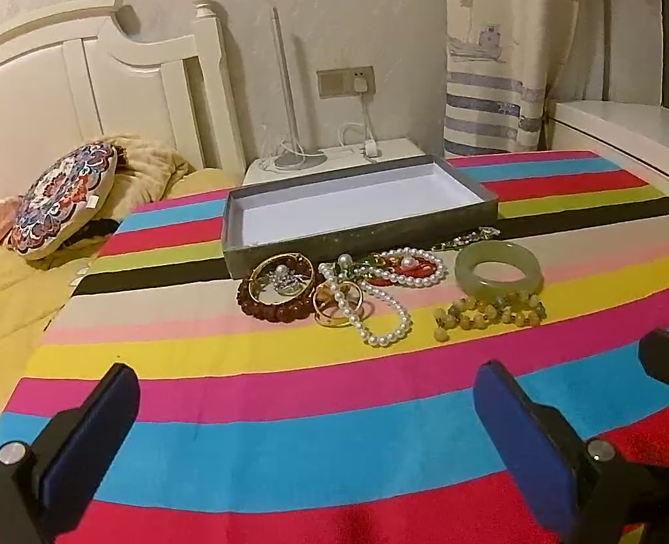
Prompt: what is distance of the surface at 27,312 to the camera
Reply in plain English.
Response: It's about 655 mm away.

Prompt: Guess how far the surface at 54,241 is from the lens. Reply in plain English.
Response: Maybe 785 mm.

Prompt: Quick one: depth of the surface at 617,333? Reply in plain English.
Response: I'd say 262 mm.

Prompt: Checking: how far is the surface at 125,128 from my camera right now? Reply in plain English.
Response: Roughly 1101 mm from the viewpoint.

